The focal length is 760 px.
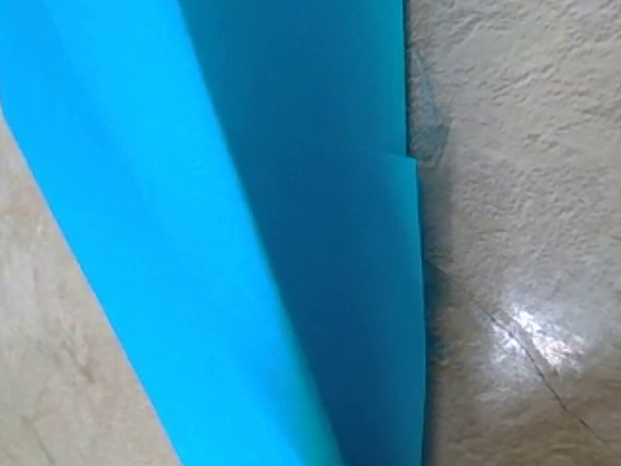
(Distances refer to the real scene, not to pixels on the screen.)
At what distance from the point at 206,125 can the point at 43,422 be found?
0.120 meters

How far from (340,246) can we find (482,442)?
0.026m

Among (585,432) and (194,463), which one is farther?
(194,463)

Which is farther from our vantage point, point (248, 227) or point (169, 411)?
point (169, 411)

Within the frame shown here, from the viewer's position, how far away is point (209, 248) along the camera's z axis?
0.322ft

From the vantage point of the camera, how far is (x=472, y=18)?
0.236ft

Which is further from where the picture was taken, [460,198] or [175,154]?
[175,154]

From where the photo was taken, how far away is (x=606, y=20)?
62mm

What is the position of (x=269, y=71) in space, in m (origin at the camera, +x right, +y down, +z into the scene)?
(-0.004, -0.017, 0.084)

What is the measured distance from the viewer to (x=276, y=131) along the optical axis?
0.085 m

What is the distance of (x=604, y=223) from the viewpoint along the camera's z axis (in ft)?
0.212

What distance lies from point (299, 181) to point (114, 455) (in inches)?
3.76

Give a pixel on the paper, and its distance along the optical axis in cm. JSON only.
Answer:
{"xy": [244, 108], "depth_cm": 8.7}

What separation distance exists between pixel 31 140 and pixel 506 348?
0.109m

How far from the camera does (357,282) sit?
3.24 inches

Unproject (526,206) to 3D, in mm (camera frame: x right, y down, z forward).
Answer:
(20, -2, 70)

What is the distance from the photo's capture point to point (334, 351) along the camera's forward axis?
8.5 centimetres

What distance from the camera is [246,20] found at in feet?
0.275
